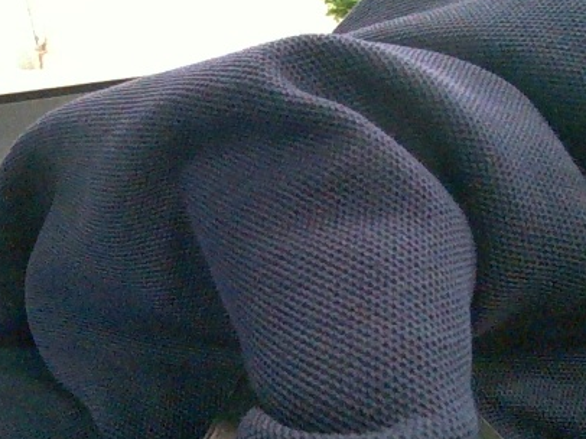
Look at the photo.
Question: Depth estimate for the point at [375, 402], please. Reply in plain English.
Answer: From where the picture was taken, the point at [375, 402] is about 6.0 cm away.

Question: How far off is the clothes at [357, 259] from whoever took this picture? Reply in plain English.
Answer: The estimated depth of the clothes at [357, 259] from the camera is 6.4 cm.

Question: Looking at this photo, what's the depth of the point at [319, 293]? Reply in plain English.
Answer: In camera coordinates, the point at [319, 293] has a depth of 6.3 cm.

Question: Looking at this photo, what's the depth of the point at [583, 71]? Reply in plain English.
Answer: From the viewpoint of this photo, the point at [583, 71] is 8.3 cm away.

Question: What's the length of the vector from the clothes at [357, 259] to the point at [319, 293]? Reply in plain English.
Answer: The estimated distance from the point at [319, 293] to the clothes at [357, 259] is 0.6 cm.

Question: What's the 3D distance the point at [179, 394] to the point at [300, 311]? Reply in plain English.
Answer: distance from the point at [179, 394] to the point at [300, 311] is roughly 4.2 cm

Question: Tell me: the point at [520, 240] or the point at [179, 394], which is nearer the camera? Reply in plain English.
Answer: Looking at the point at [520, 240] and the point at [179, 394], the camera sits closer to the point at [520, 240].

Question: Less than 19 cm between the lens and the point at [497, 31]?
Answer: Yes.

